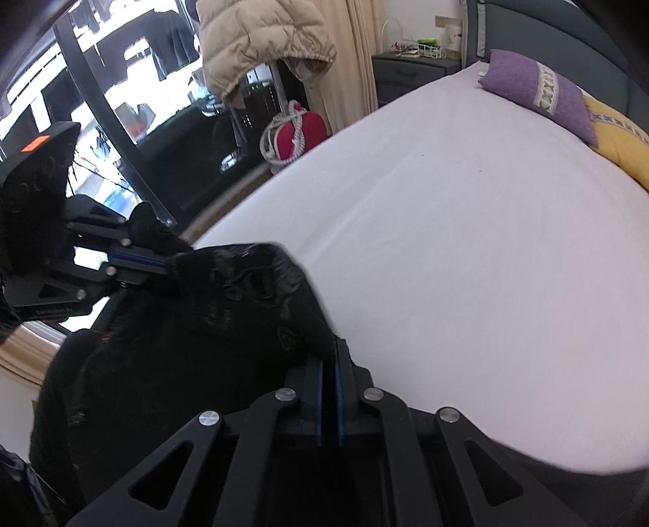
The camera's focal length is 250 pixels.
[request] Out of point (376, 98) and point (534, 221), which one is the farther away?
[reply] point (376, 98)
[request] From the camera, how far is point (217, 132), in centimetres? Roughly is fine.
[reply] 115 centimetres
[request] Estimate the distance from the camera to point (482, 296). Report lengths in centimetres. Roughly is fine.
[reply] 20 centimetres
[request] Checking: how far is point (439, 279) from my camera right now, in centimetres? Roughly is fine.
[reply] 22 centimetres
[request] Need depth of point (491, 358) from the camera. Report lengths in centimetres. Roughly is fine.
[reply] 17 centimetres
[request] Distance of point (310, 74) from the lens, in centimetres? Roughly is fine.
[reply] 87 centimetres
